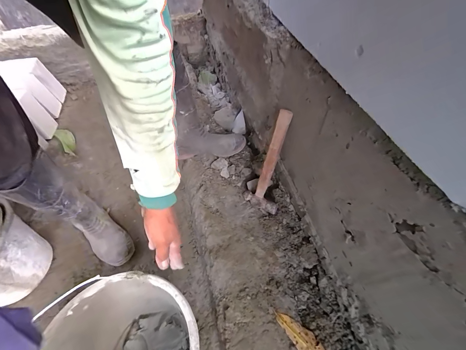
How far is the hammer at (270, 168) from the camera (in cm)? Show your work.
Edge pixels: (282, 108), (264, 213)
Real size across the line of sight ≈ 29.2 cm
Size in pixels = sqrt((282 - 264)^2 + (213 - 108)^2) = 107 px
Focal length ≈ 220 px
Distance from the camera = focal length * real size / size in pixels = 220 * 29.2 / 107 = 60.0 cm
